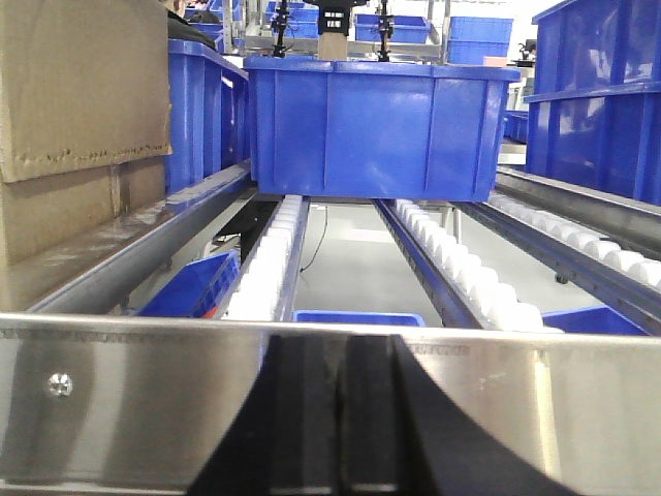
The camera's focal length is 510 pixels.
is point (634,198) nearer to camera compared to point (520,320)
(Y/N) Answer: N
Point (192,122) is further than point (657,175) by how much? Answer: About 5.0in
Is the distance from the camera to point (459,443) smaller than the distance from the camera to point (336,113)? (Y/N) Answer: Y
